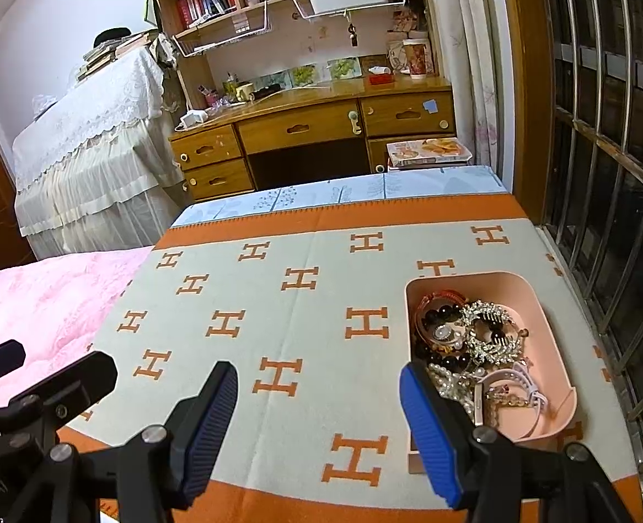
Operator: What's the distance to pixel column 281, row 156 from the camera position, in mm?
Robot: 1486 mm.
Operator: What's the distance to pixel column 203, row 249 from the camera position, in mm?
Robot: 558 mm.
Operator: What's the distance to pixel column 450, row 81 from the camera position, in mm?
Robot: 1023 mm.
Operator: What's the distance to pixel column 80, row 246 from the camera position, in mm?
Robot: 1626 mm.
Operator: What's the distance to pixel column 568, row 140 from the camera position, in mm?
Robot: 683 mm.
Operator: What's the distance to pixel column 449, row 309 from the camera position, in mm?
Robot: 319 mm.
